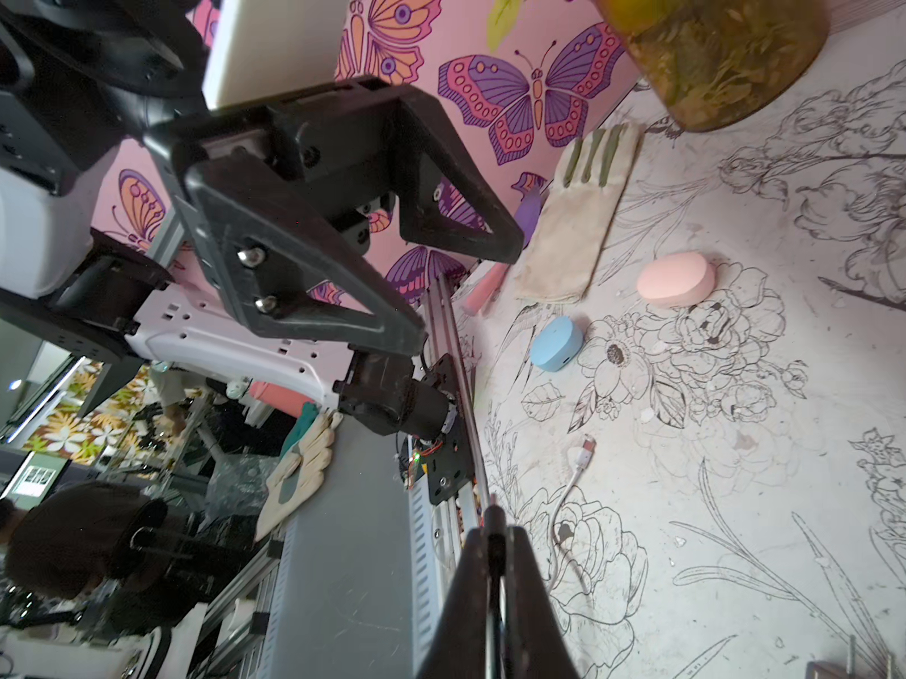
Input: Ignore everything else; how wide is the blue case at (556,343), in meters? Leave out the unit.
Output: 0.042
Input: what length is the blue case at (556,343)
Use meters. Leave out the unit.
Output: 0.060
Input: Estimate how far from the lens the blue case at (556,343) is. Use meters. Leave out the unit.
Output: 0.392
